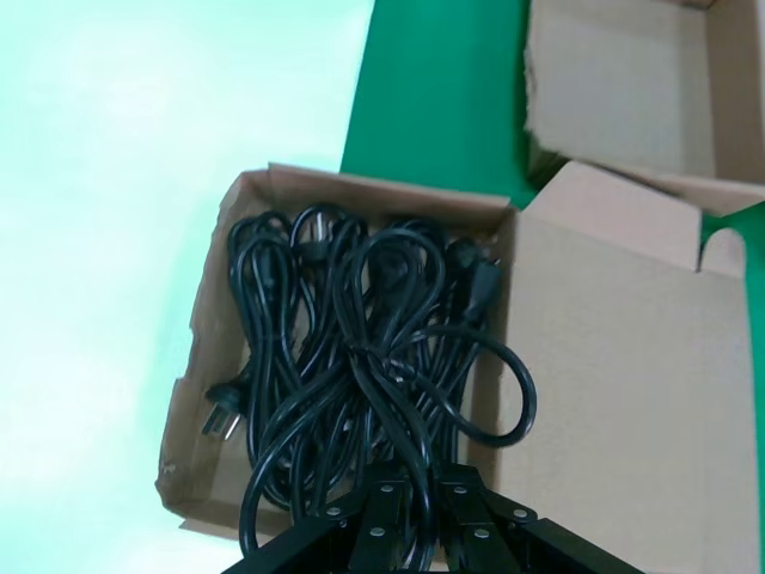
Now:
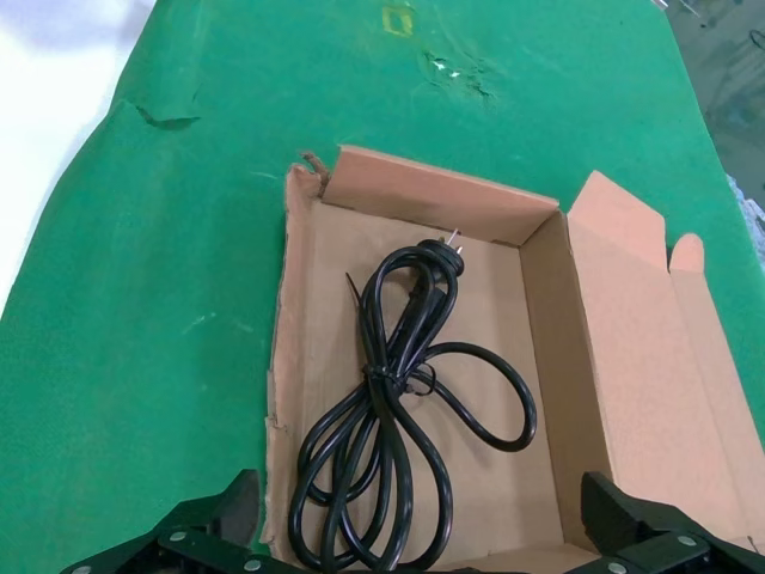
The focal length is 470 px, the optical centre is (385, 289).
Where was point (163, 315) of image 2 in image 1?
[450, 35]
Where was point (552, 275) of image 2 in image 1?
[736, 17]
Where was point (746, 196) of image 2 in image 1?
out of view
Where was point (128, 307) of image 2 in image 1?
[431, 30]
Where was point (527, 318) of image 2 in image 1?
[707, 61]
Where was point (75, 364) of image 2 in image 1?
[407, 56]
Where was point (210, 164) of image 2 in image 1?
out of view
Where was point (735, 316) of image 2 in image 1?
out of view
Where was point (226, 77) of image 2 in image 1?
out of view
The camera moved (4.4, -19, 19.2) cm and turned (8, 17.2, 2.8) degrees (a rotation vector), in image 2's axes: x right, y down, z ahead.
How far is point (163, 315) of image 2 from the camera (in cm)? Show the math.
Same point in image 1: (450, 35)
Lens distortion: small
Corrected for the turn = (450, 35) rotated by (-8, -17.2, -2.8) degrees = (298, 114)
Shift in y = 114 - 315 = -201 px
Pixels from centre = 114 - 289 = -175 px
Depth = (focal length * move down - pixels from centre * move ahead) / shift = (470 * (-19) - (-175) * 19.2) / (-201) = (-8930 - (-3360)) / (-201) = -5570 / (-201) = 27.7 cm
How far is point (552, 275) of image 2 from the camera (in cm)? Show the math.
Same point in image 1: (736, 17)
Lens distortion: small
Corrected for the turn = (736, 17) rotated by (-8, -17.2, -2.8) degrees = (529, 119)
Shift in y = 119 - 275 = -156 px
Pixels from centre = 119 - 289 = -170 px
Depth = (focal length * move down - pixels from centre * move ahead) / shift = (470 * (-19) - (-170) * 19.2) / (-156) = (-8930 - (-3264)) / (-156) = -5666 / (-156) = 36.3 cm
